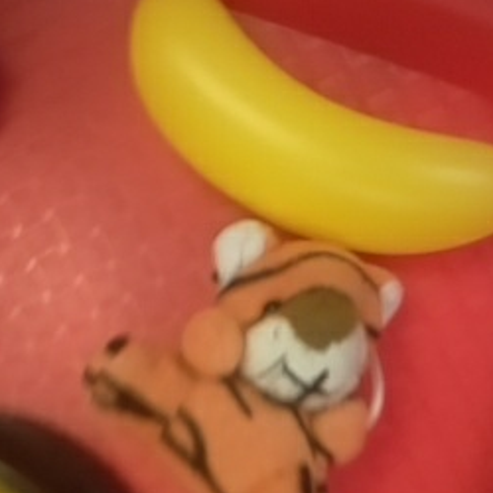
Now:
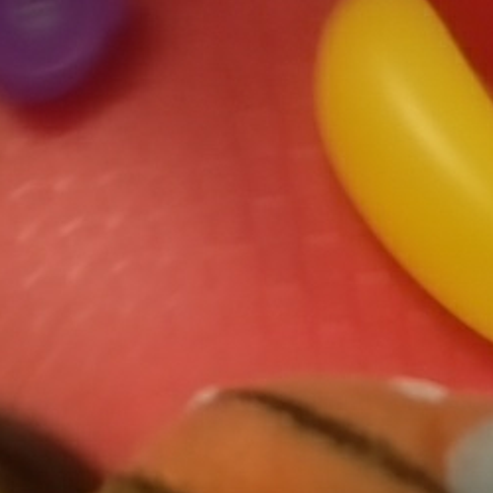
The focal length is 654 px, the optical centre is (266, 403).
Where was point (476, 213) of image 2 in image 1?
[276, 132]
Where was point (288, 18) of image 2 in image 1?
[104, 28]
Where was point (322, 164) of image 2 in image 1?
[164, 134]
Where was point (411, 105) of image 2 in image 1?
[199, 65]
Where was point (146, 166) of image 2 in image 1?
[29, 181]
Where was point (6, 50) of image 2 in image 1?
out of view
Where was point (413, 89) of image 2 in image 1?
[197, 52]
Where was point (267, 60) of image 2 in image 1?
[97, 67]
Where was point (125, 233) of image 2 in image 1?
[28, 238]
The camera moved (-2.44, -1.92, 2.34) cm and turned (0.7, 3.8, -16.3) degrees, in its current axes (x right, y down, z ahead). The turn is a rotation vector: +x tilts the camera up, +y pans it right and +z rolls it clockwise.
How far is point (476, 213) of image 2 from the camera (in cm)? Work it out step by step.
Same point in image 1: (276, 132)
Lens distortion: small
With the camera's turn undone = (276, 132) rotated by (-0.7, -3.8, 16.3) degrees = (307, 149)
Disparity in x = 307 - 476 = -169 px
Pixels from centre = 307 - 266 = 41 px
Depth = (focal length * move right - pixels from centre * move ahead) / disparity = (654 * (-2.44) - 41 * 2.34) / (-169) = (-1595.76 - 95.94) / (-169) = -1691.7 / (-169) = 10.0 cm
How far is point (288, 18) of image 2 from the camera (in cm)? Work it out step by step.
Same point in image 1: (104, 28)
Lens distortion: too large to triangulate
Estimated depth: about 11.6 cm
